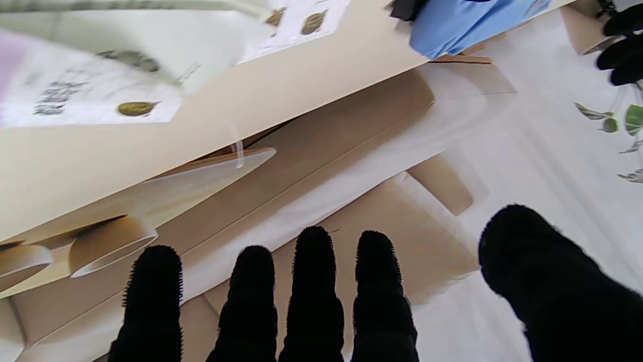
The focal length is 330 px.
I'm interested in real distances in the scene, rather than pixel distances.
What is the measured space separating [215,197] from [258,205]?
0.073 m

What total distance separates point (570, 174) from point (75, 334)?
97.5 centimetres

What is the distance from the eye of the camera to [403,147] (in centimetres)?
62.1

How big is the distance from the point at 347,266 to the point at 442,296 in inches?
6.74

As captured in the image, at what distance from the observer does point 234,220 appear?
0.547 m

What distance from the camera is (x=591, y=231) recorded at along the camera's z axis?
0.677 m

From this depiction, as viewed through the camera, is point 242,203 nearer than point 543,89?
Yes

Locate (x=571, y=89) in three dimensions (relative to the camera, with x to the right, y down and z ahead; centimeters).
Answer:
(62.9, -22.9, 81.5)

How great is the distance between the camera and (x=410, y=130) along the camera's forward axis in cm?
63.6

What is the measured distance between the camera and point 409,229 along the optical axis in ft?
1.936

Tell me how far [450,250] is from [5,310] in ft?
2.264

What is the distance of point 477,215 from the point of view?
2.041 feet

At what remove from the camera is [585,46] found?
85.2 centimetres

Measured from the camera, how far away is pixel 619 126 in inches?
31.97

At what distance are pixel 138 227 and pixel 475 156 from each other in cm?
62.8

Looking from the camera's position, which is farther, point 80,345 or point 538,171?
point 538,171

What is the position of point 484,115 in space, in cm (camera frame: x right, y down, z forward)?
(35.2, -14.1, 70.5)

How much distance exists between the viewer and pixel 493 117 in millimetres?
723

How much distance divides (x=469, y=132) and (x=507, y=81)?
20.4 centimetres

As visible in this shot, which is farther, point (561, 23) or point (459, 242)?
point (561, 23)

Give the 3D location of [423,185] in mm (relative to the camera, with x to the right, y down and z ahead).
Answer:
(192, 9, 617)
